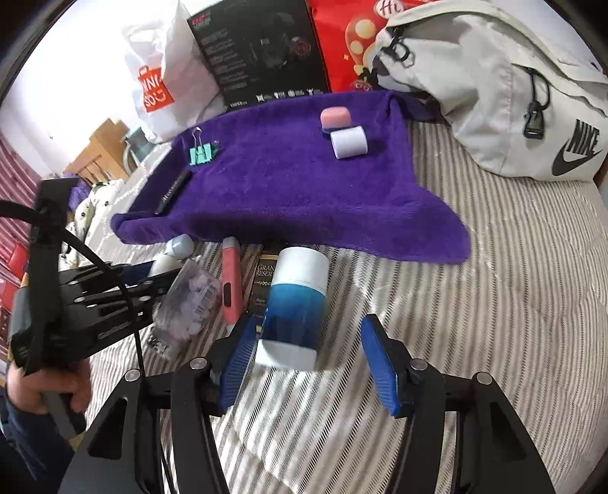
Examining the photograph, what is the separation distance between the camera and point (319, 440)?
114 mm

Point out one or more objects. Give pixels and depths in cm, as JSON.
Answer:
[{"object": "white-and-blue cylindrical container", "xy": [294, 304], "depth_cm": 13.1}]

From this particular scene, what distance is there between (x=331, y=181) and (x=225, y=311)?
0.147m

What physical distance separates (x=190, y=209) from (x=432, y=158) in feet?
0.909

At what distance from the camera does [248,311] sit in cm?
16.2

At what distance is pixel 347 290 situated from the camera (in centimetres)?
16.1

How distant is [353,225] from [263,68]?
1.110 feet

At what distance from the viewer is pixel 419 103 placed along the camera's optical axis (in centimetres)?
21.4

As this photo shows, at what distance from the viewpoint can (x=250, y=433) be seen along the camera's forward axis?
124 mm

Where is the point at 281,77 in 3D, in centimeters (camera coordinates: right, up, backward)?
(-4.6, 29.7, -29.7)

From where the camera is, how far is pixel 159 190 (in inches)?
10.76

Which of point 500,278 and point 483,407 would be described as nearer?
point 483,407

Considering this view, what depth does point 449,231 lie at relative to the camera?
0.142 meters

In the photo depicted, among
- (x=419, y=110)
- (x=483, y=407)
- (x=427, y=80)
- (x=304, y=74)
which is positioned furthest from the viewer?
(x=304, y=74)

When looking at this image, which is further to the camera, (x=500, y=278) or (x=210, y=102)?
(x=210, y=102)

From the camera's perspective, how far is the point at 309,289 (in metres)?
0.136

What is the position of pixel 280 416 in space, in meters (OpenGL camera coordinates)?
(-0.019, -0.104, -0.127)

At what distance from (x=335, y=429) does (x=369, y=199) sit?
0.580 feet
